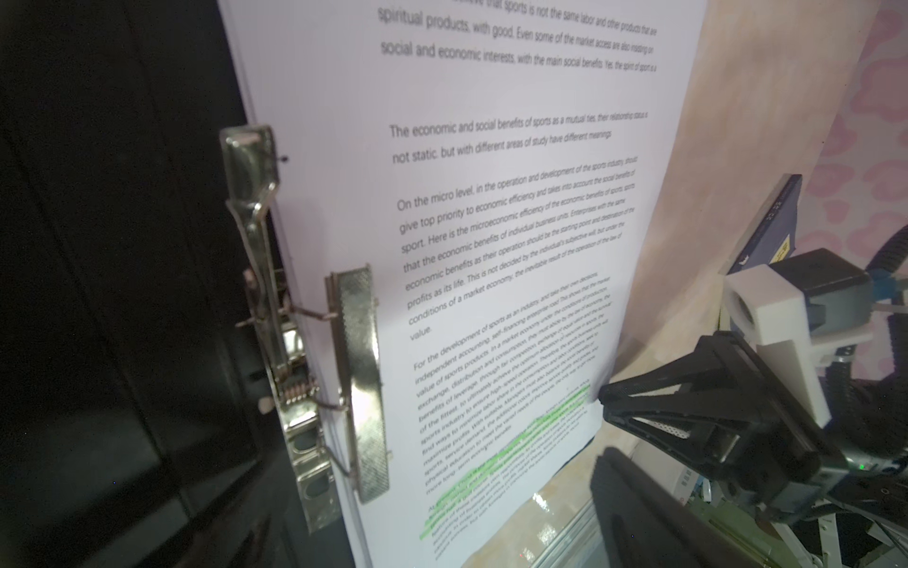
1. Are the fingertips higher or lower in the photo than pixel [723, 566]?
Higher
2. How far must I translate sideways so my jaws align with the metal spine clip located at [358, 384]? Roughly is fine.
Left 0.02 metres
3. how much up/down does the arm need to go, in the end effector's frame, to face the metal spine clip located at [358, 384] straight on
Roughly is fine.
Up 0.03 metres
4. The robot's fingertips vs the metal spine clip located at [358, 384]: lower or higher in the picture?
Lower
